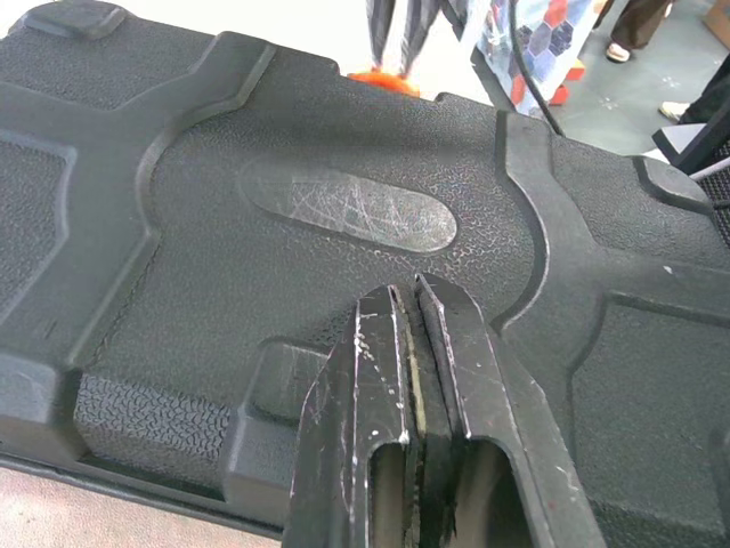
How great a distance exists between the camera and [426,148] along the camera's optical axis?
139mm

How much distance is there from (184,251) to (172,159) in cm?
3.0

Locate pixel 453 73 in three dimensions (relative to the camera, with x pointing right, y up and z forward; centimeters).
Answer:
(5.3, 12.1, 27.1)

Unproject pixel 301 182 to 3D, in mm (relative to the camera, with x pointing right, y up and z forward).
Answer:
(-17, 25, 124)

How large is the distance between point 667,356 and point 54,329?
13.8cm

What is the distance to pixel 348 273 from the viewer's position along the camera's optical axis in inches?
4.22

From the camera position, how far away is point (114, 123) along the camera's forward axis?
0.120m

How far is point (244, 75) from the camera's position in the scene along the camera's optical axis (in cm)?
14.2

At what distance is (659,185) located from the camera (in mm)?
167

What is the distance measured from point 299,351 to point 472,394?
0.130ft

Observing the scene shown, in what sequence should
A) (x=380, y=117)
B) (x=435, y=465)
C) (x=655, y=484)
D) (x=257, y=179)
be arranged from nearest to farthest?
(x=435, y=465) < (x=655, y=484) < (x=257, y=179) < (x=380, y=117)

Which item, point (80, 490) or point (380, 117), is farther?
point (380, 117)

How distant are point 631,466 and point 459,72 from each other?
0.243 m

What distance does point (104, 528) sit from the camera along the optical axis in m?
0.101

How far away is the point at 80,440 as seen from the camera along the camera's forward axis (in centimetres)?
9.3

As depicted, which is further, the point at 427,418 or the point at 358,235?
the point at 358,235

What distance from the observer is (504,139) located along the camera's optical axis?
150 mm

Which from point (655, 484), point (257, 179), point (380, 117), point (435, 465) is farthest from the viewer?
point (380, 117)

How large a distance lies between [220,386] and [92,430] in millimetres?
28

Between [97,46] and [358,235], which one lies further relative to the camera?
[97,46]

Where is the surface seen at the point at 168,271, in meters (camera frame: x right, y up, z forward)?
(-0.044, 0.001, 0.100)

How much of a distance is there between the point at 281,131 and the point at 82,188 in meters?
0.054

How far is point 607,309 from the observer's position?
0.373 feet
